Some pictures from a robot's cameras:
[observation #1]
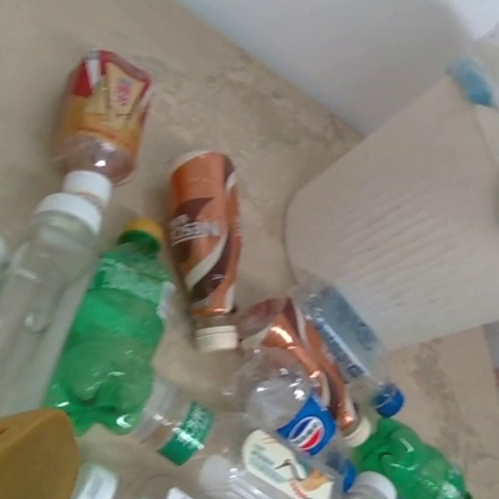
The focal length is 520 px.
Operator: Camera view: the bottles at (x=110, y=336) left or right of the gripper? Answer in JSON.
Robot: {"estimate": "left"}
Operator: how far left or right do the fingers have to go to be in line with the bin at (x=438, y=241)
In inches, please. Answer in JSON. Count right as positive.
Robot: {"right_in": 3.7}
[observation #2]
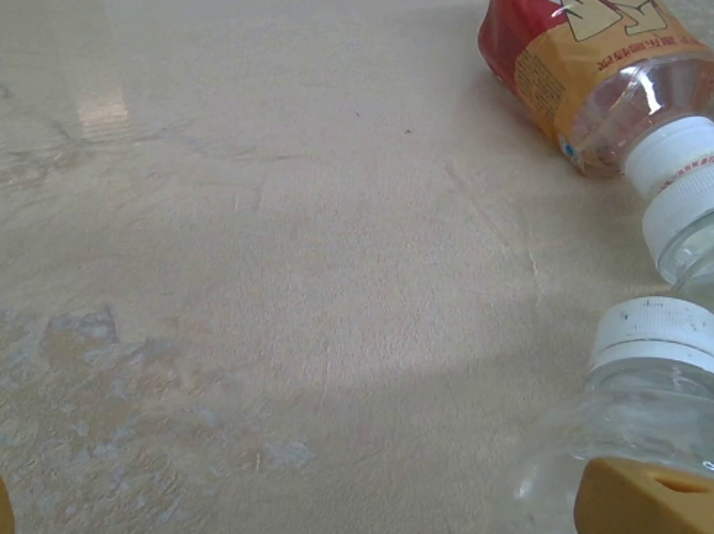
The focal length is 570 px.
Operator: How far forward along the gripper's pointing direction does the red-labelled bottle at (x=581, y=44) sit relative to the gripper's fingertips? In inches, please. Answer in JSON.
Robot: {"estimate_in": 6.4}
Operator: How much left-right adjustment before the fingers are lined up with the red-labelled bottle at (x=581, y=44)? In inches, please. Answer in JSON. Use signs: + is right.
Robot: {"right_in": 4.4}
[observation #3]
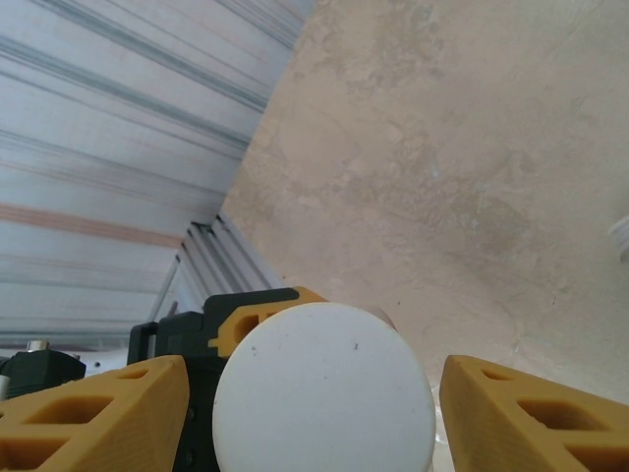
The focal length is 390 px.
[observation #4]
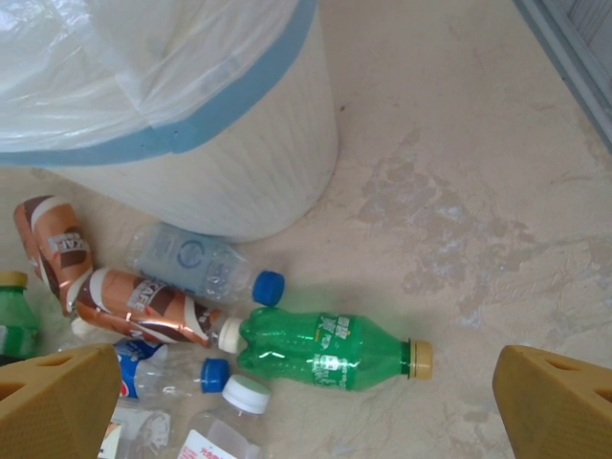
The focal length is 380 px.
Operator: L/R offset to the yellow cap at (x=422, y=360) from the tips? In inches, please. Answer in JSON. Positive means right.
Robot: {"right_in": 3.5}
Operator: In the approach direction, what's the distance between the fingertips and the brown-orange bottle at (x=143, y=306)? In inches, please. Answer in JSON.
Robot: {"estimate_in": 8.2}
